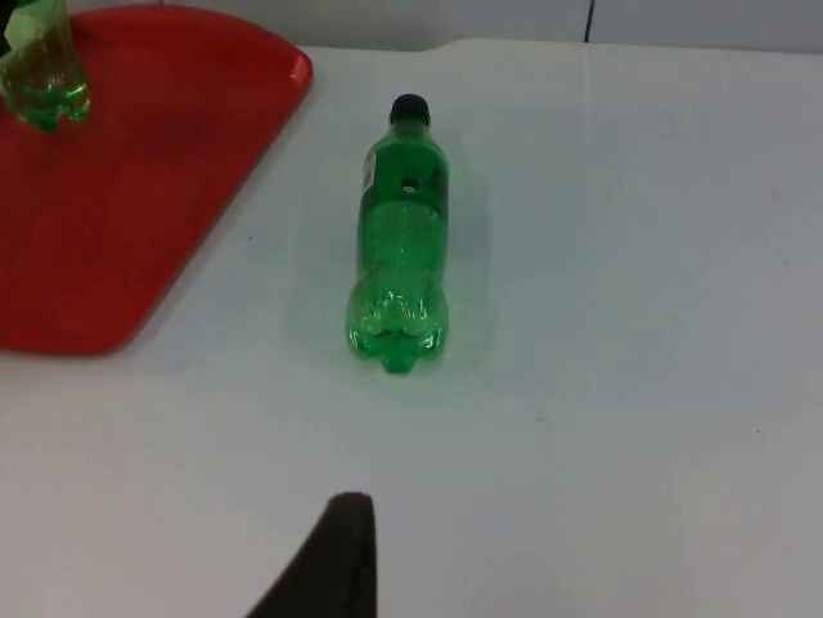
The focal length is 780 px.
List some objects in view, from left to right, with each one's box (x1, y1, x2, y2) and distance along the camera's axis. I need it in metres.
- red tray: [0, 5, 312, 353]; 0.574 m
- green plastic bottle: [0, 0, 90, 130]; 0.573 m
- green plastic bottle: [347, 94, 449, 373]; 0.449 m

